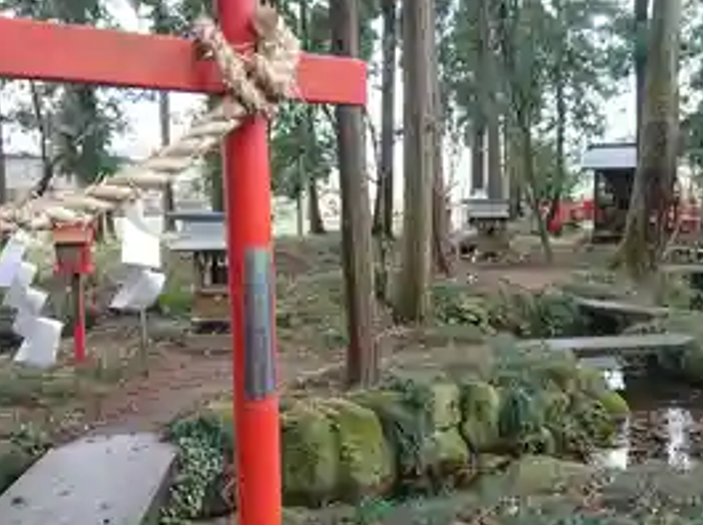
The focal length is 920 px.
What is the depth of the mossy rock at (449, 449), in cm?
631.8
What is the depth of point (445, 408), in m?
6.512
